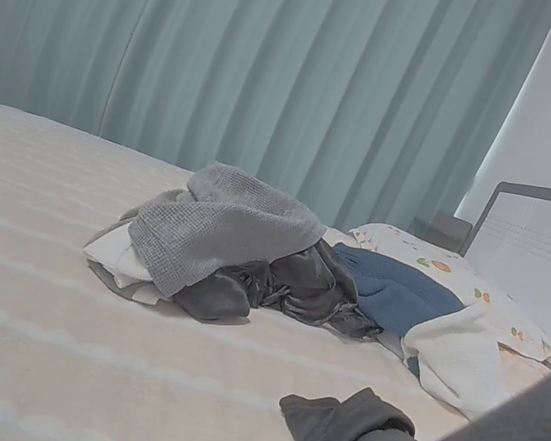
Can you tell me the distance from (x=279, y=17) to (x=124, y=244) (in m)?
1.46

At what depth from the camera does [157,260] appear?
292 millimetres

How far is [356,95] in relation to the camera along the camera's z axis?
1.48 metres

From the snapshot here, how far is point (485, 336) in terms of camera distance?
1.037ft

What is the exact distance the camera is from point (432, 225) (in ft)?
4.77

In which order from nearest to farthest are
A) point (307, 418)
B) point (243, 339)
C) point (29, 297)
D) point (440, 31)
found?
point (307, 418)
point (29, 297)
point (243, 339)
point (440, 31)

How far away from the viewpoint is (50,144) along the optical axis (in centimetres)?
84.8

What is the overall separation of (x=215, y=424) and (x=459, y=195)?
64.36 inches

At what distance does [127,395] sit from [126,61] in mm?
1718

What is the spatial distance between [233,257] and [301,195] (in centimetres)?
123.5

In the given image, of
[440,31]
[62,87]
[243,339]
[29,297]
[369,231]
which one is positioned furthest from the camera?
[62,87]

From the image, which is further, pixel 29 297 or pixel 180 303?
pixel 180 303

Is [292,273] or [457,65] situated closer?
[292,273]

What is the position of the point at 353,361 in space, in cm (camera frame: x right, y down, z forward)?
(8.5, 15.3, 34.7)

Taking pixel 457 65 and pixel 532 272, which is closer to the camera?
pixel 532 272

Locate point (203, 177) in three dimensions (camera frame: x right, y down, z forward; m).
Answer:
(-0.082, -0.050, 0.399)

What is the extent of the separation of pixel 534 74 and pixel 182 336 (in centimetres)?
180.1

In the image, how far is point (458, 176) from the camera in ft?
4.96

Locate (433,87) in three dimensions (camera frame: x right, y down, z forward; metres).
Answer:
(0.685, -0.639, 1.459)

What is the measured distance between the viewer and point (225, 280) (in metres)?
0.33

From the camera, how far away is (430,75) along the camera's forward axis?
4.743 feet

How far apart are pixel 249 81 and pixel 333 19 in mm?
447

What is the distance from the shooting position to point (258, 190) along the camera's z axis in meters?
0.41
